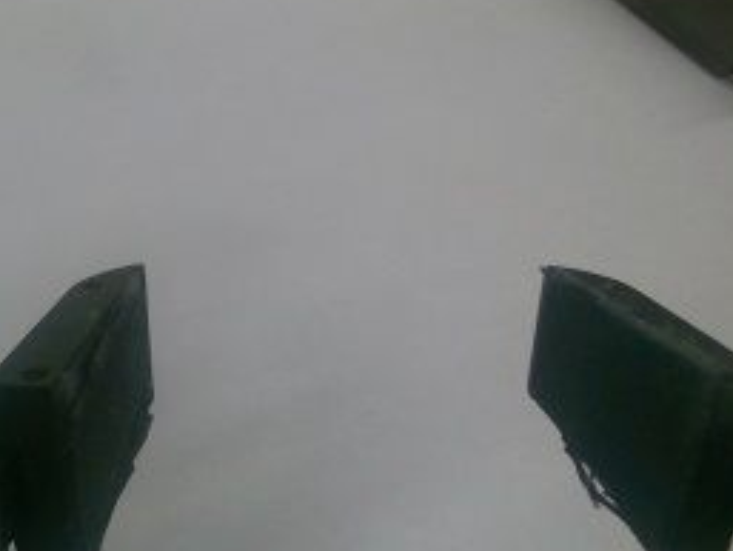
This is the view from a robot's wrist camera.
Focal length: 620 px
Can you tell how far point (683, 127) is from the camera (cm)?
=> 30.1 cm.
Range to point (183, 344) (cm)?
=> 16.5 cm.
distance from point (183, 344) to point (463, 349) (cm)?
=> 8.2 cm.
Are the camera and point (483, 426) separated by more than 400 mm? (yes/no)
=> No.
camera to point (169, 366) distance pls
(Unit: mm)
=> 159 mm.
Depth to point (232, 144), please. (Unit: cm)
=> 21.8 cm.
